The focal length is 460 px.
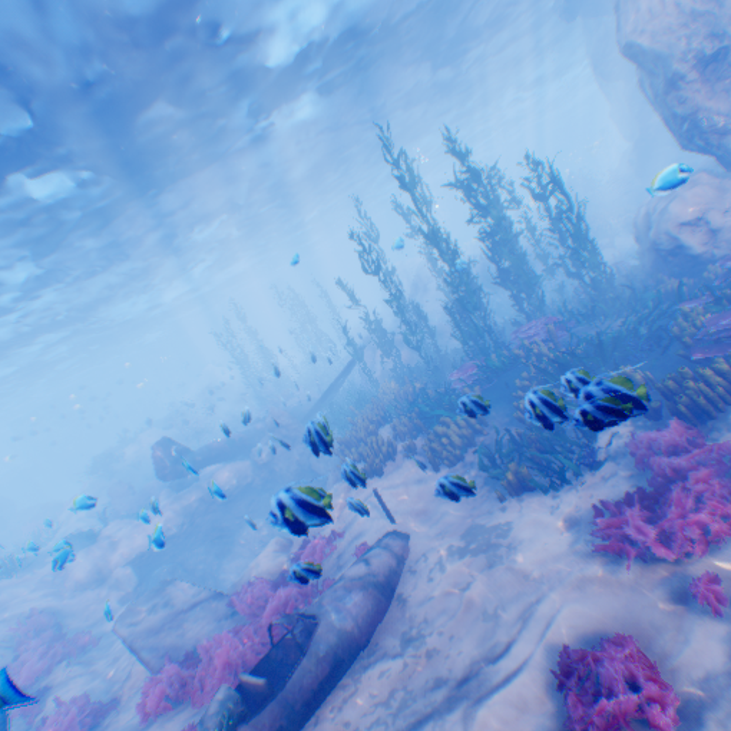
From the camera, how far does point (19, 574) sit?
19.6 metres

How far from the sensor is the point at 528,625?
630cm

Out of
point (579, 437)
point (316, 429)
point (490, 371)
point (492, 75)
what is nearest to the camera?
point (316, 429)

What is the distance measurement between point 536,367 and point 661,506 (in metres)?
4.91

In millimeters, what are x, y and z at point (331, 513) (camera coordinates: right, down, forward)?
(-878, 3927, 12074)

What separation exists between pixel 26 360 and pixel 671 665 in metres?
44.4

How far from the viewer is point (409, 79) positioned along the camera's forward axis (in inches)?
887

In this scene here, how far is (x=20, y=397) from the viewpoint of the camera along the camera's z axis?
5350cm

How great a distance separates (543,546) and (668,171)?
21.2 ft

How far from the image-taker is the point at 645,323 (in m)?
11.2

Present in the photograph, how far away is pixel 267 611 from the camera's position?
28.6ft

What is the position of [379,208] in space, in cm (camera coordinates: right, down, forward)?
(180, -2007, 5904)

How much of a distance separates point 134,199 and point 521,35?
71.4 ft

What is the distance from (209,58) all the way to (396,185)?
38.5m

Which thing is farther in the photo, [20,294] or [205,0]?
[20,294]

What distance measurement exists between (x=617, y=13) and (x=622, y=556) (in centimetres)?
1514

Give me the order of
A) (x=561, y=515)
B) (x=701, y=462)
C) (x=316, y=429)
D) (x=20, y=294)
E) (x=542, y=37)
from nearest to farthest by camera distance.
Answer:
(x=316, y=429), (x=701, y=462), (x=561, y=515), (x=20, y=294), (x=542, y=37)

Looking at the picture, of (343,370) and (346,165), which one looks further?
(346,165)

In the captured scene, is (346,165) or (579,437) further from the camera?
(346,165)

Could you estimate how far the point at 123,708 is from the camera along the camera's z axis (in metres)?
9.77

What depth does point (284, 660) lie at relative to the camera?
7301 millimetres

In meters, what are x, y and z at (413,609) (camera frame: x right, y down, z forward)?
(0.82, 4.14, 7.69)

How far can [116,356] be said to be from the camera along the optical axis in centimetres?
6250
